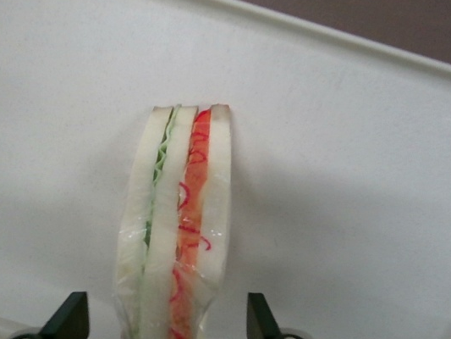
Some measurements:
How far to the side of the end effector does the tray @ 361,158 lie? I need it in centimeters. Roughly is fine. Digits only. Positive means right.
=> 11
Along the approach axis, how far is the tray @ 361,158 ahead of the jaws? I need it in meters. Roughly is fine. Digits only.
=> 0.04
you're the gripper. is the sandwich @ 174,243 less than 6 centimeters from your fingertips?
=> yes
